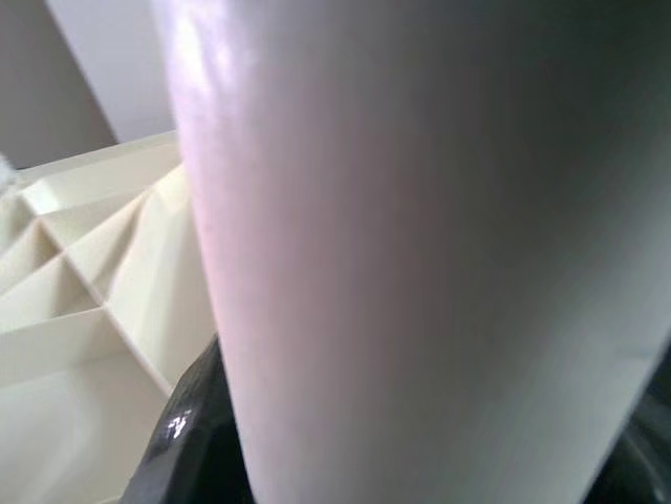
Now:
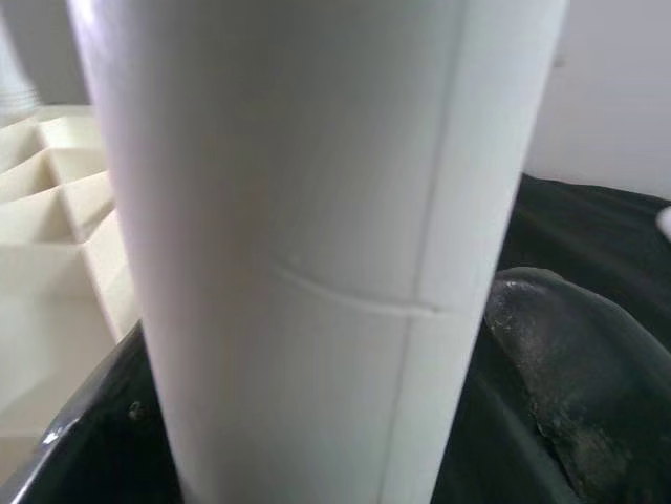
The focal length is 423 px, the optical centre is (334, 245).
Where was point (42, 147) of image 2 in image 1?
[33, 216]
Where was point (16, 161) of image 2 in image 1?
[10, 238]
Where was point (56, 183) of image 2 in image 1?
[59, 249]
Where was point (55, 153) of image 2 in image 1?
[47, 219]
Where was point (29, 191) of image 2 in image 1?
[34, 266]
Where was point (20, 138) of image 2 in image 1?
[7, 211]
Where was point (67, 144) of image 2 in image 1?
[56, 206]
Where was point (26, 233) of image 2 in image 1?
[44, 306]
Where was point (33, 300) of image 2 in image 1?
[71, 371]
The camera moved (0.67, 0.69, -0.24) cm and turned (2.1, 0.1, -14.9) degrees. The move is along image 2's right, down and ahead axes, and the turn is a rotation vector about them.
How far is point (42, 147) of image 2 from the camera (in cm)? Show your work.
Same point in image 1: (33, 216)
Lens distortion: small
Without the rotation = (33, 216) rotated by (-2.1, -0.1, 14.9) degrees = (49, 155)
Disparity in y = 155 - 147 = 8 px, too small to triangulate
Depth ≈ 35.5 cm
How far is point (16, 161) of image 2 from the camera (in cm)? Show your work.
Same point in image 1: (10, 238)
Lens distortion: small
Without the rotation = (10, 238) rotated by (-2.1, -0.1, 14.9) degrees = (21, 170)
Disparity in y = 170 - 161 = 9 px, too small to triangulate
Depth ≈ 34.0 cm
